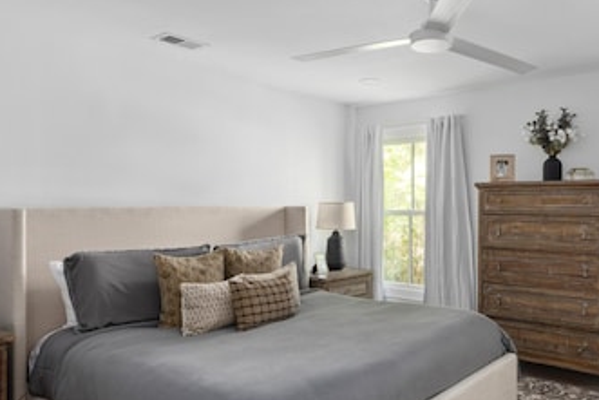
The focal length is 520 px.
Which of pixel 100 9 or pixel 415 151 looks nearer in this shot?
pixel 100 9

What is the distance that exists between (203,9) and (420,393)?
2464 millimetres

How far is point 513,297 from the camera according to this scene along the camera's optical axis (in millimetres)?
3994

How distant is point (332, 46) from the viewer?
375 cm

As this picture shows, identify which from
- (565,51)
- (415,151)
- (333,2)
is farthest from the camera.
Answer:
(415,151)

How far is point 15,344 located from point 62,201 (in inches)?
38.8

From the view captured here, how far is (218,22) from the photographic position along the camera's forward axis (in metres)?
3.41

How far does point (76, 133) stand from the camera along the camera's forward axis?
148 inches

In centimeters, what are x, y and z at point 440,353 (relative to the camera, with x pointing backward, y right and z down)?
(-265, 75, 81)

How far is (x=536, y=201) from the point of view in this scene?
390cm

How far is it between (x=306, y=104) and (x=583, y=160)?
2.72 meters

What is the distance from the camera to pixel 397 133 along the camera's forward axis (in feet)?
18.3

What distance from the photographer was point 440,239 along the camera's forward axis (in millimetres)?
5043

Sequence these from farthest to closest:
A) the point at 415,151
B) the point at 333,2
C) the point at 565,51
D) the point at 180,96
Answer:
the point at 415,151 → the point at 180,96 → the point at 565,51 → the point at 333,2

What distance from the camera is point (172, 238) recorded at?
4.08 m

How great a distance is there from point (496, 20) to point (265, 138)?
248 cm

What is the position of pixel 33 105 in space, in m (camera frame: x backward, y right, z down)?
(-3.57, -1.63, -0.58)

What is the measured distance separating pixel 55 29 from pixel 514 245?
3.60 m

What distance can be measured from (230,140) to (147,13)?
5.03 ft

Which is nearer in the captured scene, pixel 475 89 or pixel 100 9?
pixel 100 9

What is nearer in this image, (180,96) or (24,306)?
(24,306)

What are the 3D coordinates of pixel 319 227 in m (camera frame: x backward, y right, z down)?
(-5.15, 0.23, 0.27)

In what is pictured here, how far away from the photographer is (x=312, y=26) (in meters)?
3.37
